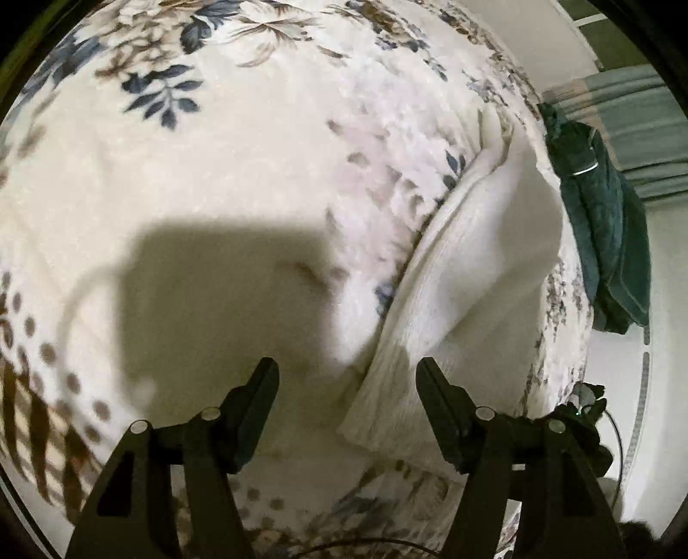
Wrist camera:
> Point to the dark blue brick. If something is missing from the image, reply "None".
None
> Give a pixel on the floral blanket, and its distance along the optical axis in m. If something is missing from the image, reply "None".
column 241, row 172, 0.118 m
